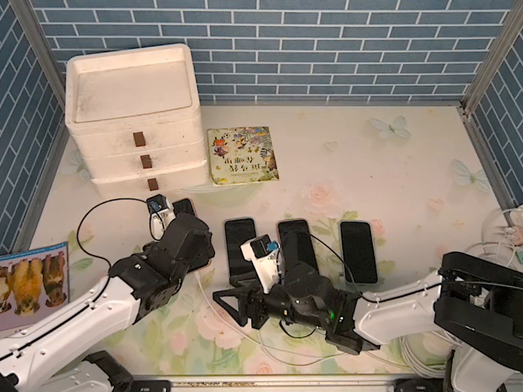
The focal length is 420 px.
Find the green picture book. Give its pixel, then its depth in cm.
(242, 154), 111.4 cm
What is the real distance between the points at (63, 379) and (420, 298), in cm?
49.1
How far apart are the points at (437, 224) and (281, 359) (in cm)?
47.9
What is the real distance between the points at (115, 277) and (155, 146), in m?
0.38
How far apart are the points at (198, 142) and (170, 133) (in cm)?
7.6
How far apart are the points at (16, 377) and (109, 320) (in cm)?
12.1
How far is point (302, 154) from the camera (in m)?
1.12
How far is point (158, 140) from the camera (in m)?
0.91
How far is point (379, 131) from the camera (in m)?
1.18
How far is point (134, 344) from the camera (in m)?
0.82
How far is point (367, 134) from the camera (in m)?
1.17
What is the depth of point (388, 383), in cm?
80.5
